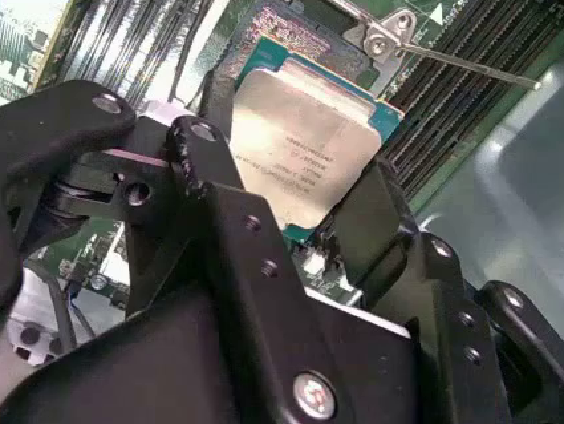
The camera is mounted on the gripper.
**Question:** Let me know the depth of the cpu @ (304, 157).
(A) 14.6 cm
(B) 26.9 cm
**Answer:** (A) 14.6 cm

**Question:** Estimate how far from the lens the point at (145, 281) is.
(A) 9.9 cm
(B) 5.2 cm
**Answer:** (A) 9.9 cm

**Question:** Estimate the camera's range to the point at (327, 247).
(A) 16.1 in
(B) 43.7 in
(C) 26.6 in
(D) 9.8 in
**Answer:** (D) 9.8 in

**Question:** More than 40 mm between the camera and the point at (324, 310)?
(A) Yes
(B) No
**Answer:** (A) Yes

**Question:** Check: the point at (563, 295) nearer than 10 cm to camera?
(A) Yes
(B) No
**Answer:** (B) No

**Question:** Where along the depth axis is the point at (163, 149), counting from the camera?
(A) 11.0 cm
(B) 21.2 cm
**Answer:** (A) 11.0 cm

